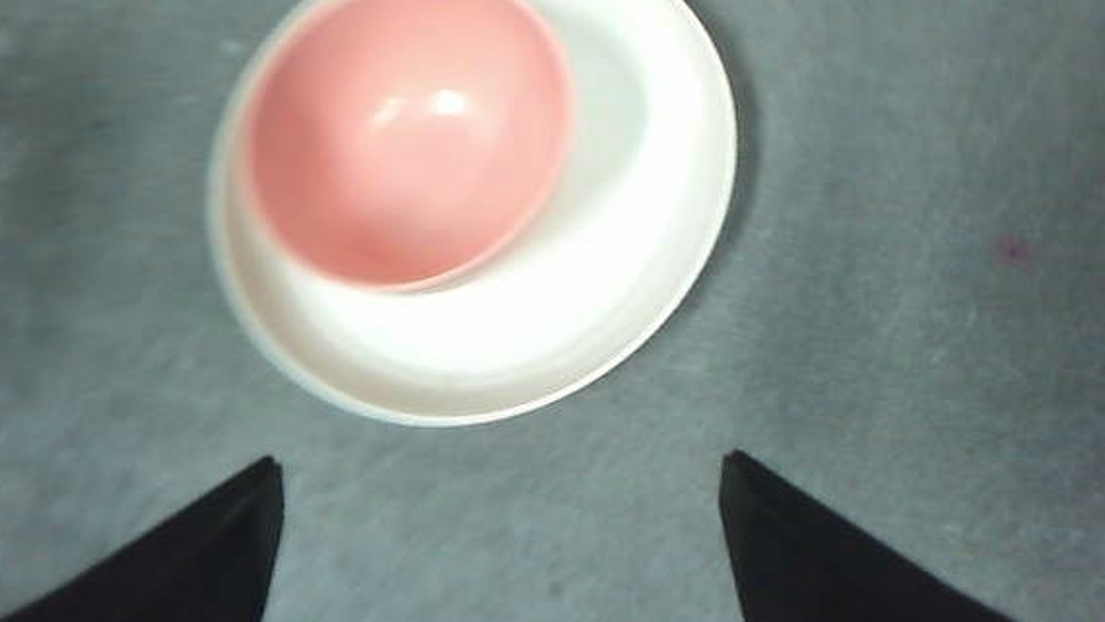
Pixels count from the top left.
Prompt: i wonder if the bowl is wider than 10cm
Answer yes or no.
Response: yes

Prompt: Tell me the distance from the viewpoint to the plate. Use a full sentence.
Response: The plate appears at a camera distance of 33.8cm.

Prompt: Let me check the distance from the bowl @ (406, 131) to the plate @ (639, 218). Use a full sentence.
Response: Taking depth into account, the bowl and the plate are 10.8cm apart.

Prompt: How far does the bowl lie from the point of view of this shot? Use a full sentence.
Response: The range from the camera to the bowl is 37.4cm.

